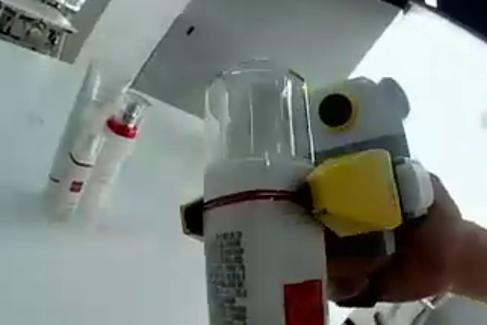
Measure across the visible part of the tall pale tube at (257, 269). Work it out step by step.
Actual span ≈ 3.4 cm
Endpoints: (208, 273), (324, 265)
Apparent span = √((324 - 208)² + (273 - 265)²) = 116 px
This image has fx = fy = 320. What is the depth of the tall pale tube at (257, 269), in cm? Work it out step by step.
Distance from the camera = focal length · actual span / apparent span = 320 · 3.4 / 116 = 9.4 cm
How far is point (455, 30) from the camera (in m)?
2.246
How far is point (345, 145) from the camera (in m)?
0.196
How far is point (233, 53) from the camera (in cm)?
300.0
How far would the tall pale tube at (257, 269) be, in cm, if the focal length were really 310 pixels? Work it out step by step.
Distance from the camera = focal length · actual span / apparent span = 310 · 3.4 / 116 = 9.1 cm
